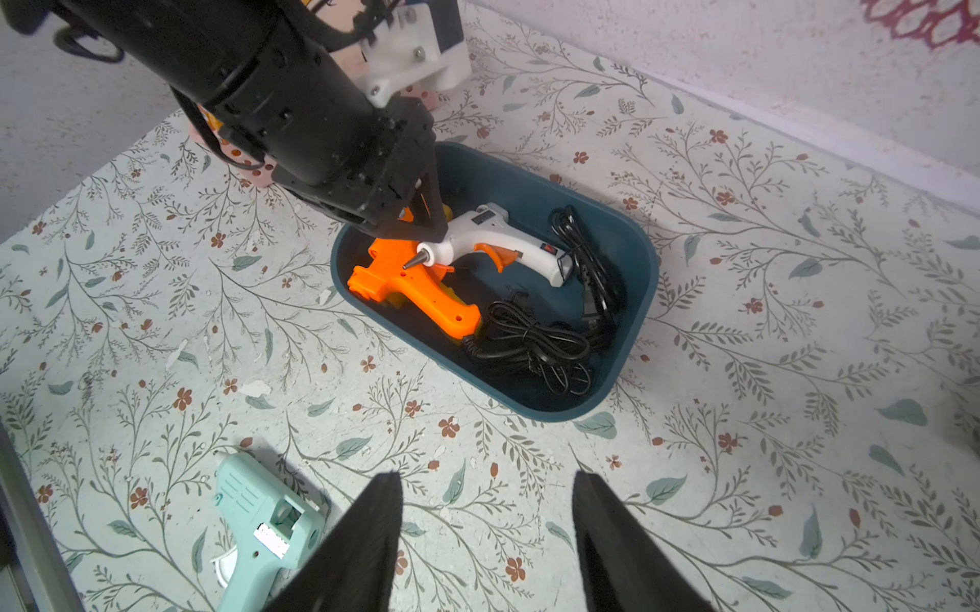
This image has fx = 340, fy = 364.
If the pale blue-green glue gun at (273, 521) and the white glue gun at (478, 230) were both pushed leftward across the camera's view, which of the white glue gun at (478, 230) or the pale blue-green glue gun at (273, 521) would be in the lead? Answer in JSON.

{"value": "the pale blue-green glue gun"}

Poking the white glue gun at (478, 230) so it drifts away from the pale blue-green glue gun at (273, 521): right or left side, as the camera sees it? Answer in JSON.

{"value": "left"}

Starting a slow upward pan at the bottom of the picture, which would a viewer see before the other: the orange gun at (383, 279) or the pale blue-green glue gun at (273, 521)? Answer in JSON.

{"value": "the pale blue-green glue gun"}

